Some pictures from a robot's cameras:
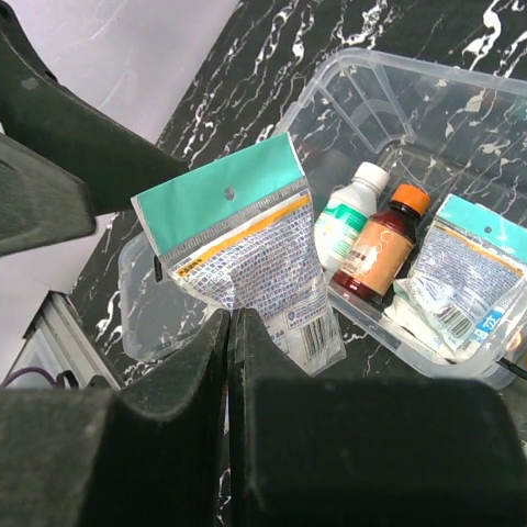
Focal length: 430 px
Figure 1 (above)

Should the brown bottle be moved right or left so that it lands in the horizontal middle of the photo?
Left.
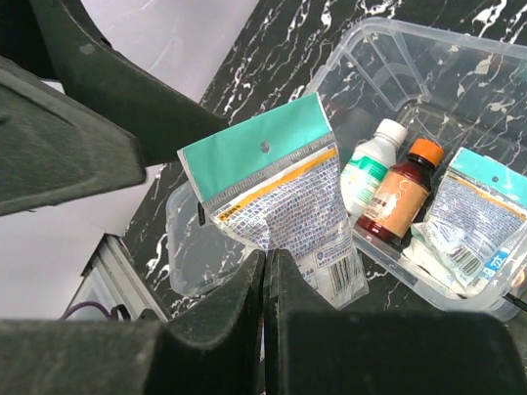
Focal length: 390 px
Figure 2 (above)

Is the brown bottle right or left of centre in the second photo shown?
Right.
